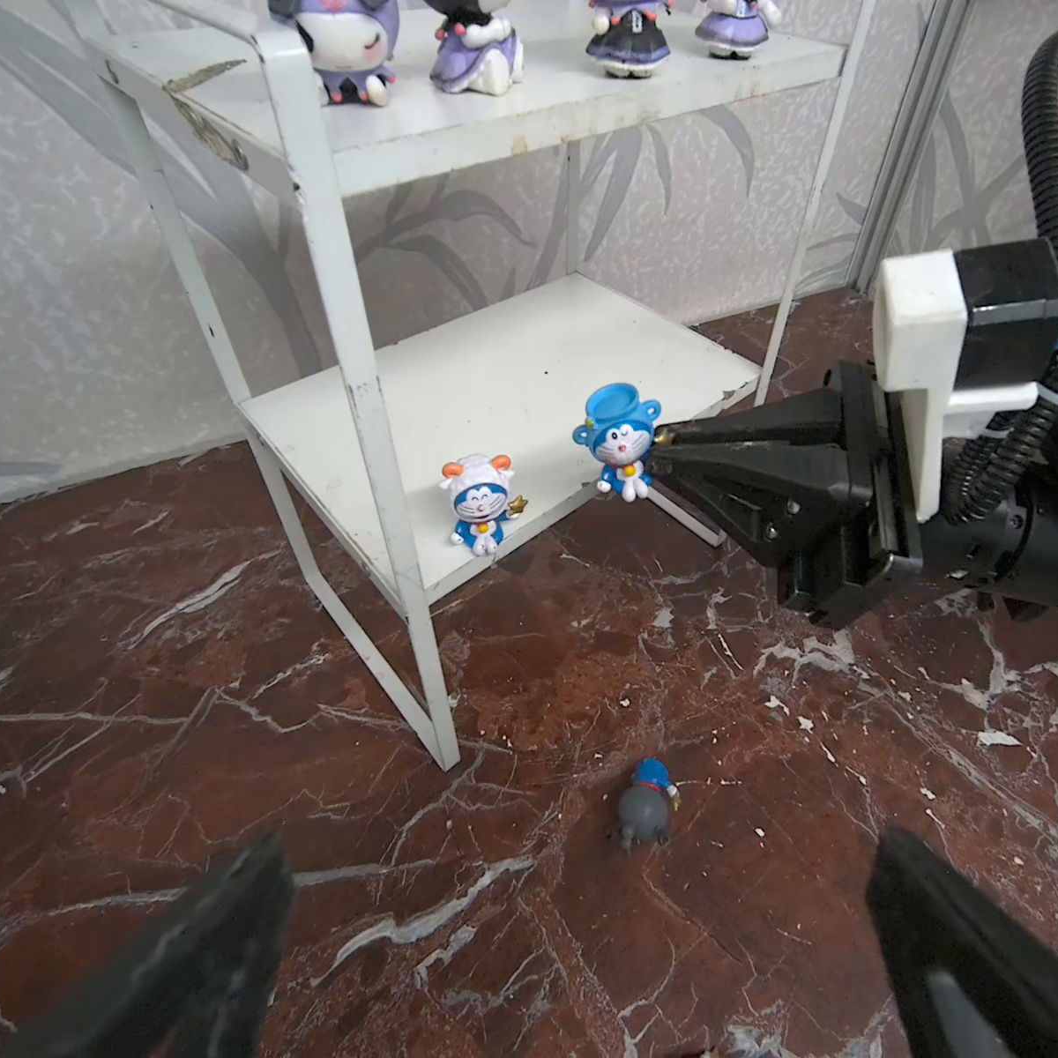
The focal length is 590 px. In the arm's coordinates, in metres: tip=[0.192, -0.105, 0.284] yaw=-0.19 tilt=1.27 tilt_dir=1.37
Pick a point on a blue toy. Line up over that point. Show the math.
Blue toy: at (615, 431)
Where the gripper would land: below the picture
Error right in the picture ~ 0.019 m
Error up in the picture ~ 0.169 m
Picture right, in the arm's axes = (cos(yaw), sin(yaw)) = (cos(-0.19), sin(-0.19)) = (0.982, -0.189)
Picture up, in the arm's axes = (-sin(yaw), cos(yaw)) = (0.189, 0.982)
Move = error right * picture right + error up * picture up = 0.019 * (0.982, -0.189) + 0.169 * (0.189, 0.982) = (0.051, 0.162) m
Target = tip + move = (0.192, -0.105) + (0.051, 0.162) = (0.243, 0.057) m
Distance to move = sqrt(0.051**2 + 0.162**2) = 0.170 m
Lined up before moving (within 0.02 m)? 0.170 >= 0.02, so no
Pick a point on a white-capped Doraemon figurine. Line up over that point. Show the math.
White-capped Doraemon figurine: at (474, 479)
Where the gripper would land: below the picture
Error right in the picture ~ -0.042 m
Error up in the picture ~ 0.176 m
Picture right, in the arm's axes = (cos(yaw), sin(yaw)) = (cos(-0.19), sin(-0.19)) = (0.982, -0.189)
Picture up, in the arm's axes = (-sin(yaw), cos(yaw)) = (0.189, 0.982)
Move = error right * picture right + error up * picture up = -0.042 * (0.982, -0.189) + 0.176 * (0.189, 0.982) = (-0.008, 0.181) m
Target = tip + move = (0.192, -0.105) + (-0.008, 0.181) = (0.184, 0.076) m
Distance to move = sqrt((-0.008)**2 + 0.181**2) = 0.181 m
Lined up before moving (within 0.02 m)? 0.181 >= 0.02, so no
